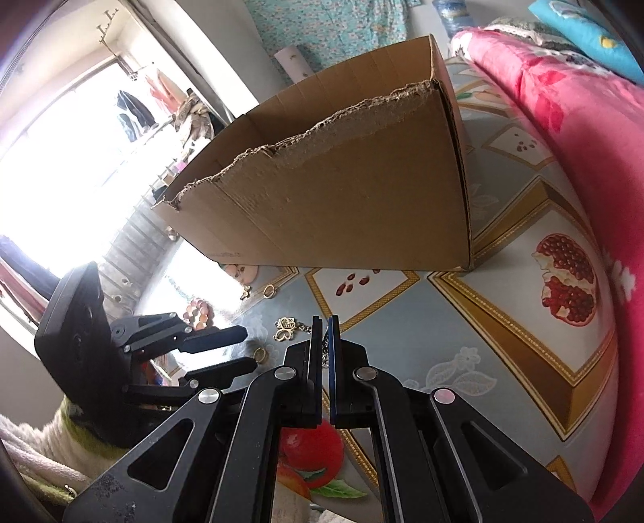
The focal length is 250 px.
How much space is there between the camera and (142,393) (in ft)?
0.40

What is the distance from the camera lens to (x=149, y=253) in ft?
6.42

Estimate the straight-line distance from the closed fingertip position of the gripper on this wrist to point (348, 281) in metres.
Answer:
0.06

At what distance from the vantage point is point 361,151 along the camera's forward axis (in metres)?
0.09

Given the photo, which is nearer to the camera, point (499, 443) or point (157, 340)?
point (499, 443)

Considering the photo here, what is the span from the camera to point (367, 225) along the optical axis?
0.14m

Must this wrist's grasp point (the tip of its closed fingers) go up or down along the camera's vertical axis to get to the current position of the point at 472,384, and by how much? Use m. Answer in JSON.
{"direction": "down", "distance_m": 0.025}

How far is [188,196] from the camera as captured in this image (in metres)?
0.17

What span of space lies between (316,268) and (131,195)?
8.275 ft

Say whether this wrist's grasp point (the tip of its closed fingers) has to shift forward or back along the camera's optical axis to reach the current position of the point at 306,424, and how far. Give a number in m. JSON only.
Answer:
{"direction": "back", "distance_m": 0.062}

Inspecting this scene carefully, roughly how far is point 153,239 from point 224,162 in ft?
7.50

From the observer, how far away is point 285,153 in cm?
10.7

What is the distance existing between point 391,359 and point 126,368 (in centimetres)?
20.4

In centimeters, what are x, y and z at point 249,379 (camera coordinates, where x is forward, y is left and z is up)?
(17.7, 6.2, -8.9)

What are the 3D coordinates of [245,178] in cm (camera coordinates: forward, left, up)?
(13.2, 4.7, 5.1)

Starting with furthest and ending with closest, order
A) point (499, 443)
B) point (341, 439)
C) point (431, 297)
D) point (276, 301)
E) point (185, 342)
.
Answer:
point (276, 301), point (185, 342), point (431, 297), point (341, 439), point (499, 443)

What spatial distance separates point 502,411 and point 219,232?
249mm

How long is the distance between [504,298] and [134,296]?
259.0cm

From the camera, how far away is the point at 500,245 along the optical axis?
135mm

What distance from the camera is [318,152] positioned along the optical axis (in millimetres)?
101

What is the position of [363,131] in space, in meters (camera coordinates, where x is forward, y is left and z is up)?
(0.085, -0.013, 0.052)

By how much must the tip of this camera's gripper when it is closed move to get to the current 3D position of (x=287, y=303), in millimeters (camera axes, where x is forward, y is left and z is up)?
(75, 34, 6)

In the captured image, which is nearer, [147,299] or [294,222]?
[294,222]

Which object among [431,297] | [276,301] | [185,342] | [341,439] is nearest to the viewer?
[341,439]

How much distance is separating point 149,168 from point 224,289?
252.9 centimetres

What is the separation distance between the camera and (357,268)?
18.8 cm

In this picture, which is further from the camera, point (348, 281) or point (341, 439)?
point (348, 281)
